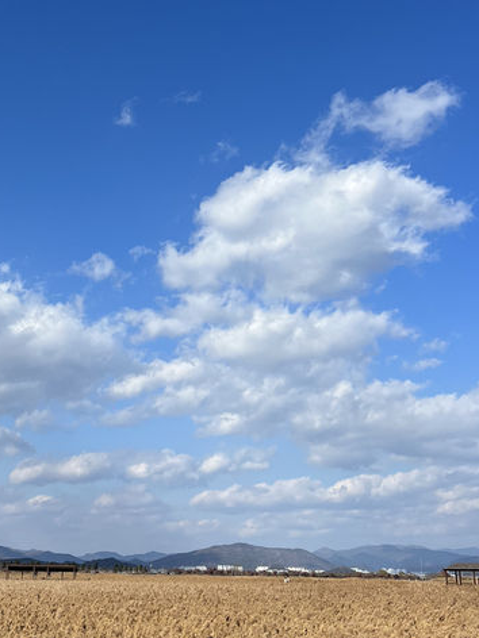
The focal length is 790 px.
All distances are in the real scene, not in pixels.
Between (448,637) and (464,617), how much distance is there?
856cm

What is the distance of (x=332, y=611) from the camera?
28.9m

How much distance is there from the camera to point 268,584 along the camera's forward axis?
69014 millimetres

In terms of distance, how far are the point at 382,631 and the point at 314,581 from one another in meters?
59.9

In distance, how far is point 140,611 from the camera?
2754 cm

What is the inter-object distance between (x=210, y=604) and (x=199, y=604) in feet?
1.73

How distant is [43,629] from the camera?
21.2 meters

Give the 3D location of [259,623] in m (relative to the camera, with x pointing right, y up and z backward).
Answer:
(0.48, -8.36, -22.87)

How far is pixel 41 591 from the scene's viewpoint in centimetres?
4499

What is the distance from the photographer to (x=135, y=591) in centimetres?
4721

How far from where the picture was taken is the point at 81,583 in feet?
230

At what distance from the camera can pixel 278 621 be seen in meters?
24.1

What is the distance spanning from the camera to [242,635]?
20138 mm

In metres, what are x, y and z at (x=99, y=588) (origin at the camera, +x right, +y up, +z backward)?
(-9.31, -17.65, -53.58)

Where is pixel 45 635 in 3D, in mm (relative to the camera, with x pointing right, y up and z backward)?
(-4472, -7214, -18647)

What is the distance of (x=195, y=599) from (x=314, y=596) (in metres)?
10.3

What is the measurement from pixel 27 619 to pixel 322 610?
11.3 meters
